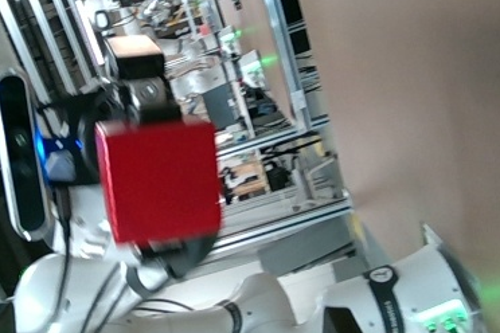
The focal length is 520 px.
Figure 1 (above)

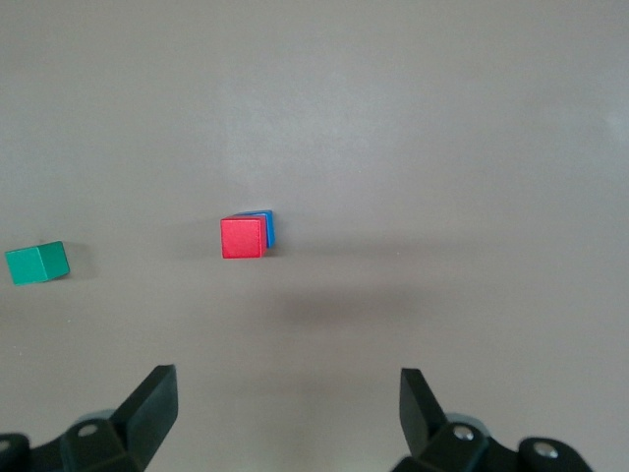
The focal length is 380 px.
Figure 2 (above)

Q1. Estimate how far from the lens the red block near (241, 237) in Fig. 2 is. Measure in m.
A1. I'd estimate 0.462 m.

